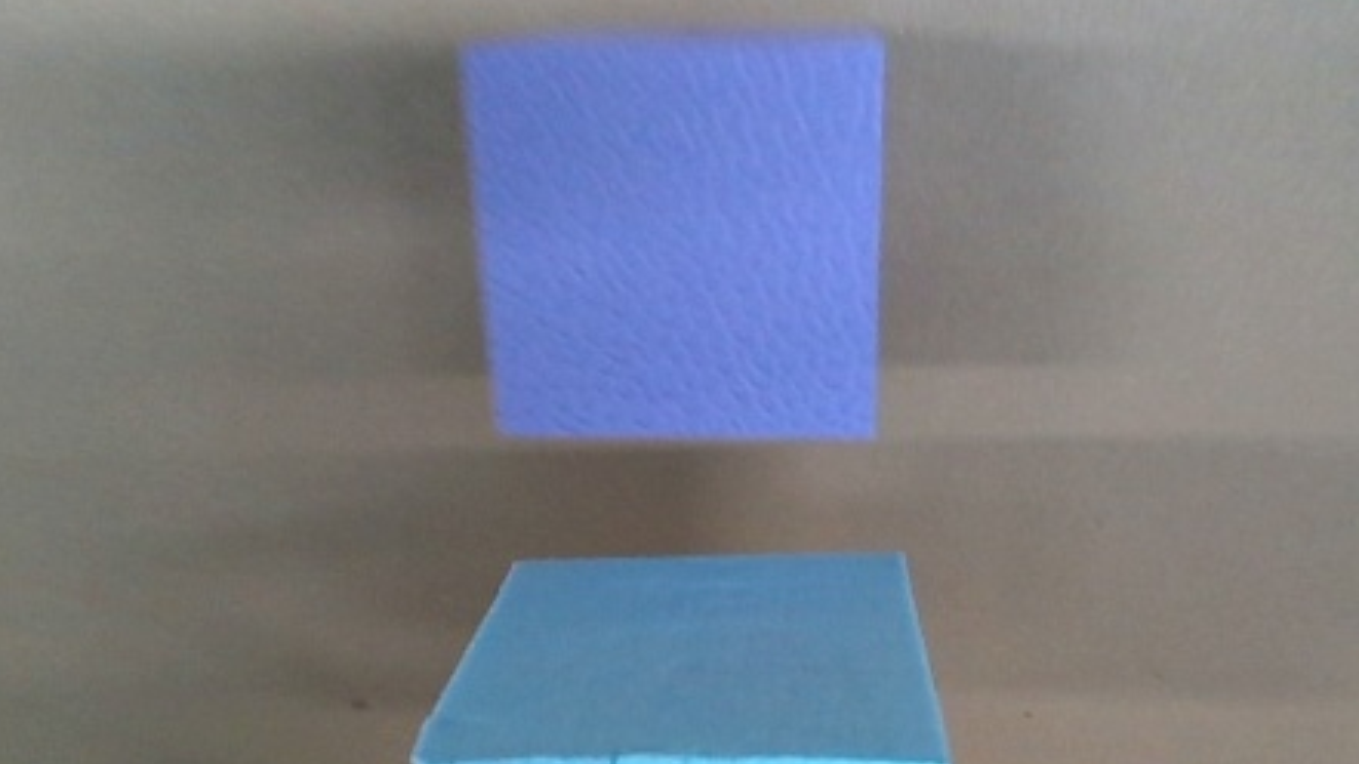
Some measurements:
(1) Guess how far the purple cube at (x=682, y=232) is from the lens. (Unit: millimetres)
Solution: 185
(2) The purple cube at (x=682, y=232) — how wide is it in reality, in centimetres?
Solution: 6.3
